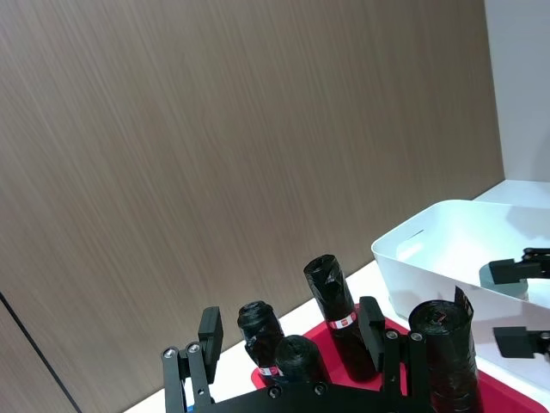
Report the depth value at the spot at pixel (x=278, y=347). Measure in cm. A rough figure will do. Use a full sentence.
Measured from the camera, the spot at pixel (x=278, y=347) is 29cm away.
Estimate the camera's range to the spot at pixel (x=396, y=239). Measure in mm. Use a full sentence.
The estimated depth of the spot at pixel (x=396, y=239) from the camera is 534mm.
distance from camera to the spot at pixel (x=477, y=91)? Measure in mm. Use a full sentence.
The spot at pixel (x=477, y=91) is at a depth of 759mm.
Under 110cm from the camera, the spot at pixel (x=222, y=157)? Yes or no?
Yes.
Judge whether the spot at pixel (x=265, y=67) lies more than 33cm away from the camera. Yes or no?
Yes.
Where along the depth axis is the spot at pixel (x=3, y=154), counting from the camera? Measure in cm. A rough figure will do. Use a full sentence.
The z-distance from the camera to the spot at pixel (x=3, y=154) is 41cm.
